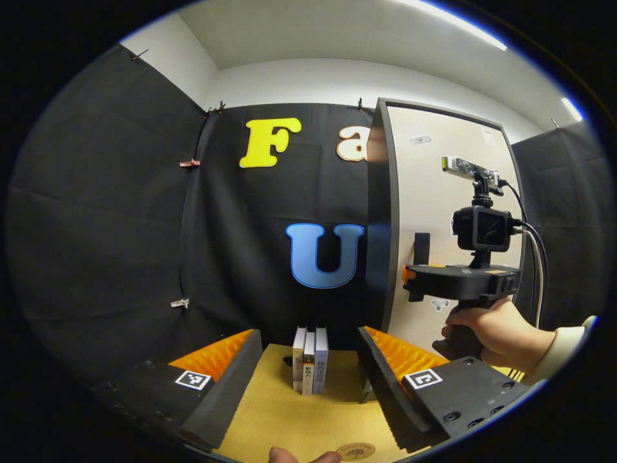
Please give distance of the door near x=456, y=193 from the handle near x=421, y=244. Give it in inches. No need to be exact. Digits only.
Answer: 6
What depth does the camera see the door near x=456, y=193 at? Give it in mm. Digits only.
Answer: 345
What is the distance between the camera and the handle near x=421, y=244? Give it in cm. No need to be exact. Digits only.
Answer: 35
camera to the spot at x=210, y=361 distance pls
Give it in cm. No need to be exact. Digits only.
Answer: 8
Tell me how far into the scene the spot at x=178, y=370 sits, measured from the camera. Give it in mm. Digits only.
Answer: 62
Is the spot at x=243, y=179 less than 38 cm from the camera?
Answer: no
